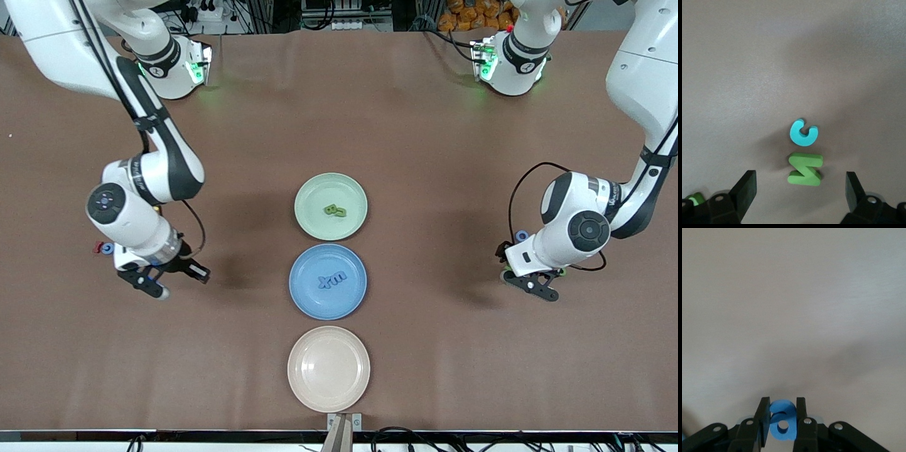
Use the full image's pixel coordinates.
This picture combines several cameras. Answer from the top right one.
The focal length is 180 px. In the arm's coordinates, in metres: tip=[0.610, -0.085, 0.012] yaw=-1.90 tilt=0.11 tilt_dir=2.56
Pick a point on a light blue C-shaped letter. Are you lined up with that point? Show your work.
Light blue C-shaped letter: at (803, 141)
Going straight down, the gripper lands at: (801, 176)
Offset right in the picture: about 0.003 m
Offset up in the picture: about 0.037 m
Picture right, in the arm's axes = (cos(yaw), sin(yaw)) = (cos(-1.90), sin(-1.90)) = (-0.323, -0.946)
Picture up, in the arm's axes = (-sin(yaw), cos(yaw)) = (0.946, -0.323)
Move = offset right * picture right + offset up * picture up = 0.003 * (-0.323, -0.946) + 0.037 * (0.946, -0.323) = (0.034, -0.015) m
Target = tip + move = (0.610, -0.085) + (0.034, -0.015) = (0.644, -0.100) m
Distance to move = sqrt(0.034^2 + (-0.015)^2) = 0.037 m
Lined up (within 0.02 m)? 0.037 >= 0.02, so no
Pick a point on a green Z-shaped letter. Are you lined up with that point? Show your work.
Green Z-shaped letter: at (804, 169)
Going straight down, the gripper lands at: (801, 176)
Offset right in the picture: about 0.004 m
Offset up in the picture: about 0.008 m
Picture right, in the arm's axes = (cos(yaw), sin(yaw)) = (cos(-1.90), sin(-1.90)) = (-0.323, -0.946)
Picture up, in the arm's axes = (-sin(yaw), cos(yaw)) = (0.946, -0.323)
Move = offset right * picture right + offset up * picture up = 0.004 * (-0.323, -0.946) + 0.008 * (0.946, -0.323) = (0.006, -0.006) m
Target = tip + move = (0.610, -0.085) + (0.006, -0.006) = (0.616, -0.091) m
Distance to move = sqrt(0.006^2 + (-0.006)^2) = 0.008 m
Lined up (within 0.02 m)? 0.008 < 0.02, so yes
